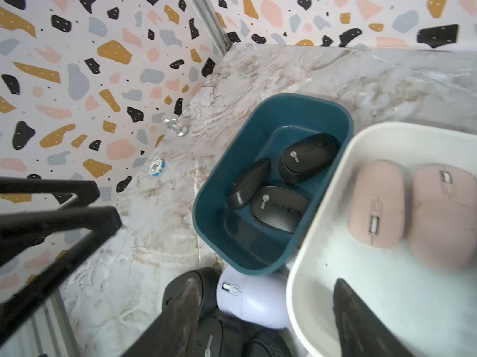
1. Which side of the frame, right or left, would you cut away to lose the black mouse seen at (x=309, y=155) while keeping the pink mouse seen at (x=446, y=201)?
left
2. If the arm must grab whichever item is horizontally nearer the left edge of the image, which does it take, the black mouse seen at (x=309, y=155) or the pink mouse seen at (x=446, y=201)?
the black mouse
